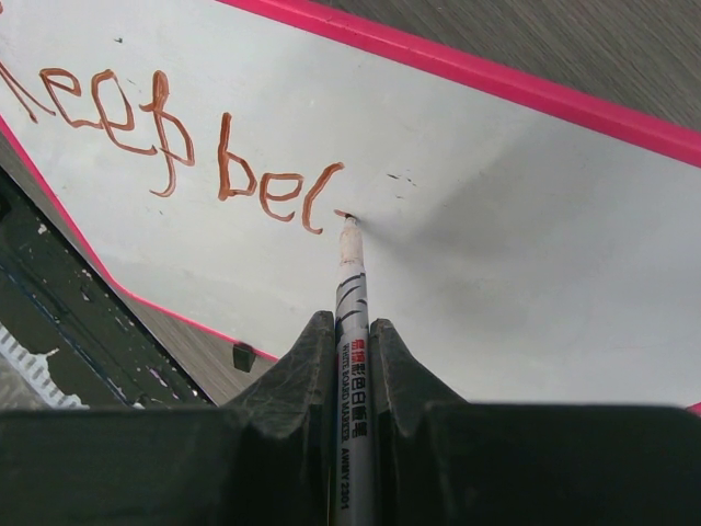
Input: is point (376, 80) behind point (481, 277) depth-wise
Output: nope
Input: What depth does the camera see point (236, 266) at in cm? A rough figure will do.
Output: 26
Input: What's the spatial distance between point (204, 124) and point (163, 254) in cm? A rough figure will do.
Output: 13
